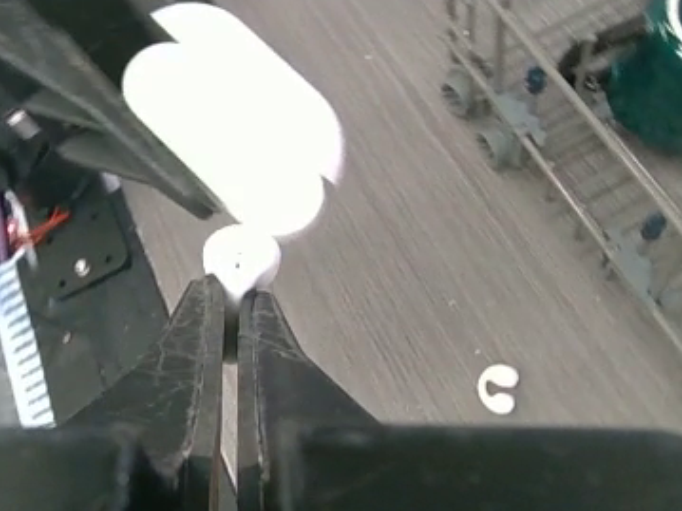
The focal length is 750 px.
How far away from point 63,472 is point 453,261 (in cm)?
46.9

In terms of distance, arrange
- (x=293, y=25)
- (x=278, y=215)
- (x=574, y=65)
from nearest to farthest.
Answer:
(x=278, y=215), (x=574, y=65), (x=293, y=25)

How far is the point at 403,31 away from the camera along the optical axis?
0.566 metres

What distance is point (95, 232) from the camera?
542 mm

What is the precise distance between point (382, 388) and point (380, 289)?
0.064 m

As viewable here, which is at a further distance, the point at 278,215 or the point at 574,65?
the point at 574,65

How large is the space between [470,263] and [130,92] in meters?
0.331

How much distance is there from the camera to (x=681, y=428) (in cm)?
43.6

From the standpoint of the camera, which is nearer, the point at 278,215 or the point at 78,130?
the point at 278,215

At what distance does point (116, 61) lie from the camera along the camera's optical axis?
0.248 meters

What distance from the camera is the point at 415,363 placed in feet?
1.557

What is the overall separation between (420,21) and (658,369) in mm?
293

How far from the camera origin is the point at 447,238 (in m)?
0.500

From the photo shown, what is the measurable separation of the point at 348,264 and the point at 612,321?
0.536 feet

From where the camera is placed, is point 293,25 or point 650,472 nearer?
point 650,472

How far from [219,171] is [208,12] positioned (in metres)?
0.041

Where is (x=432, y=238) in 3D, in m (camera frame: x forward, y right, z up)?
(0.502, 0.058, 0.012)

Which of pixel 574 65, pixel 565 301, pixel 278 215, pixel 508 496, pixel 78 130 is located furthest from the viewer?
pixel 565 301

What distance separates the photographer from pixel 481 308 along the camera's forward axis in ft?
1.572

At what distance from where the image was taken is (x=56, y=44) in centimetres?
19.4

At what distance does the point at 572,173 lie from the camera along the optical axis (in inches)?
19.64

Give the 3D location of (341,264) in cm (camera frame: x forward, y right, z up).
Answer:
(50.7, -0.1, -0.6)

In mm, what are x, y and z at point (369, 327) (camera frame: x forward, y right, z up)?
(488, 17, -46)
